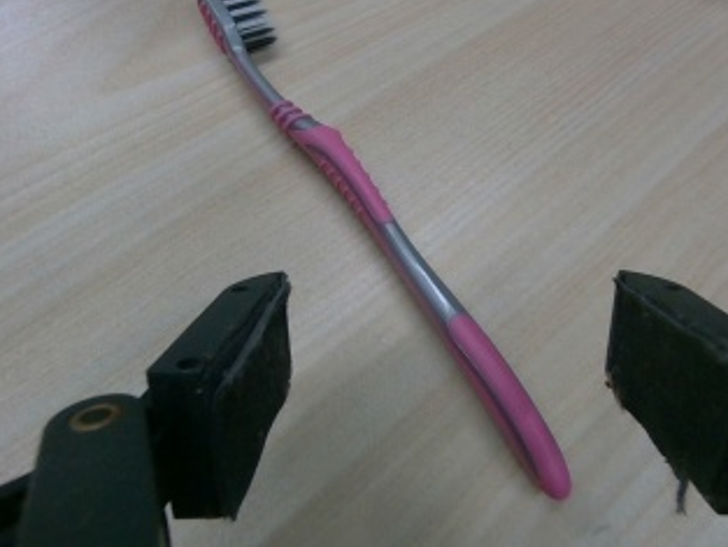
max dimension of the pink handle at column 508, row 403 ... 5.0 cm
